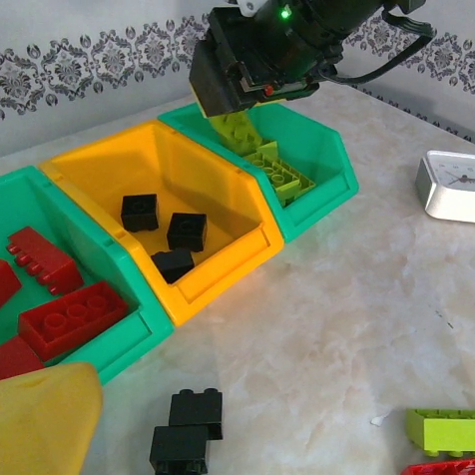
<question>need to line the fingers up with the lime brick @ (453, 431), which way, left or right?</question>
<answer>Should be right.</answer>
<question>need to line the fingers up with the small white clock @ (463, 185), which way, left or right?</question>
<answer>Should be right.</answer>
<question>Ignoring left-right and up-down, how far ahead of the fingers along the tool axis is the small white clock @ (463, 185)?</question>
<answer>The small white clock @ (463, 185): 13.7 inches.</answer>
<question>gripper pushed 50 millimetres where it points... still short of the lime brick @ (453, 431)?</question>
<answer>yes</answer>
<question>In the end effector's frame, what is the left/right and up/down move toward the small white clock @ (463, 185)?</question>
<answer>It's 7.3 inches right and 2.4 inches down in the gripper's frame.</answer>
